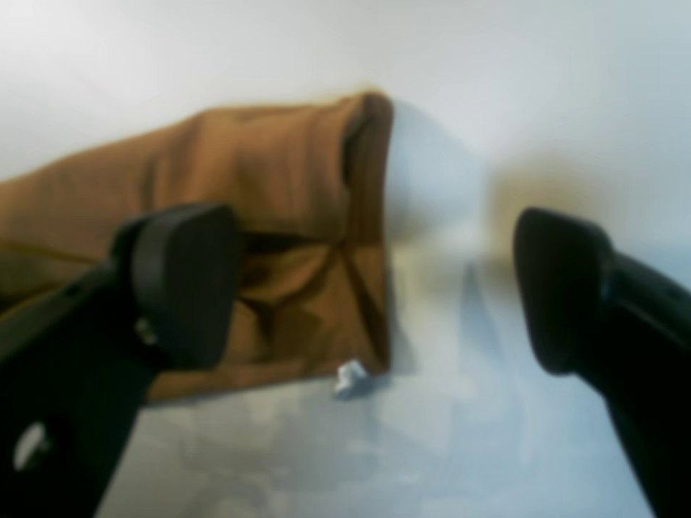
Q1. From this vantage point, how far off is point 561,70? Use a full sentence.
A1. The depth of point 561,70 is 14cm.

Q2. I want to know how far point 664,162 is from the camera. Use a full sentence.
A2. The scene depth at point 664,162 is 13cm.

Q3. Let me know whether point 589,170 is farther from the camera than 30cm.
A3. No.

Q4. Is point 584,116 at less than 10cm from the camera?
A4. No.

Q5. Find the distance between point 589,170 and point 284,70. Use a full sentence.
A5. The 3D distance between point 589,170 and point 284,70 comes to 12cm.

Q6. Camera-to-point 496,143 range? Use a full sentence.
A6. The z-distance from the camera to point 496,143 is 14cm.

